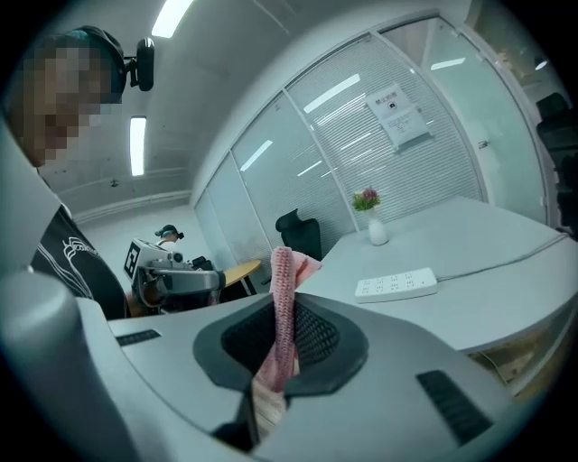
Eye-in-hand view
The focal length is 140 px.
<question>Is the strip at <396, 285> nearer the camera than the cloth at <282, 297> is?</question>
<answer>No</answer>
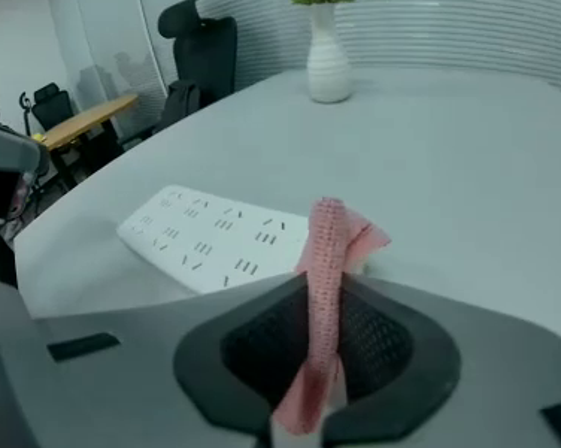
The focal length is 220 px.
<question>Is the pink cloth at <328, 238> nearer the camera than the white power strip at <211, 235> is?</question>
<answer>Yes</answer>
